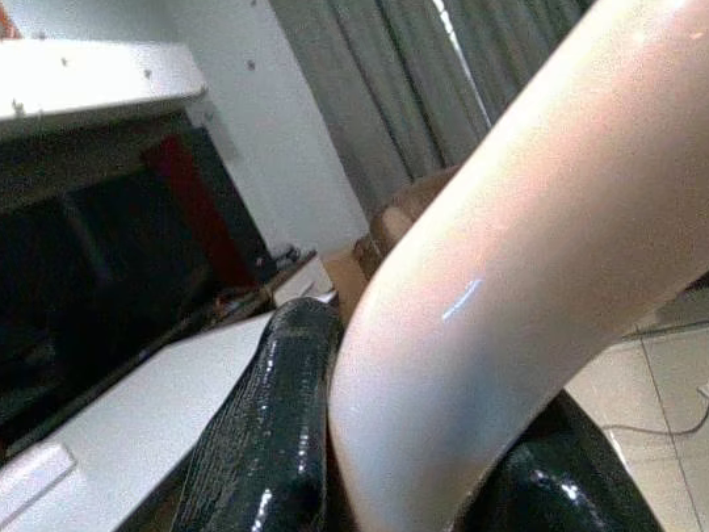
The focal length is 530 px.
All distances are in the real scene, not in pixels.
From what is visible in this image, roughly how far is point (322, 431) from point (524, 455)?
2.3cm

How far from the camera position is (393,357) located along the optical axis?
61mm

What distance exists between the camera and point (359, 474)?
0.061 meters

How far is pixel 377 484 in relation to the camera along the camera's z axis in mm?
60

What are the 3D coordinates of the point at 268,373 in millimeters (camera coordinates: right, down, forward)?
(-11, 13, 65)

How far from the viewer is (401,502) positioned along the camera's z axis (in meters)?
0.060

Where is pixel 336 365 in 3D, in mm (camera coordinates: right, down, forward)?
(-2, 13, 67)

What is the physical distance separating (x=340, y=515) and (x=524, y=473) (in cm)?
2.2

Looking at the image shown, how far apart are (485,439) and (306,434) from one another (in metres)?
0.020

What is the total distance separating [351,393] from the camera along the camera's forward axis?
0.208 feet

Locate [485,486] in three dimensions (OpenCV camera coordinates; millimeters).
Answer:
(15, 26, 62)

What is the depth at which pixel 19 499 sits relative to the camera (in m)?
0.910

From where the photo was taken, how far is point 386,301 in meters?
0.063

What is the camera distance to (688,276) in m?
0.068

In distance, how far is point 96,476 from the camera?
892mm
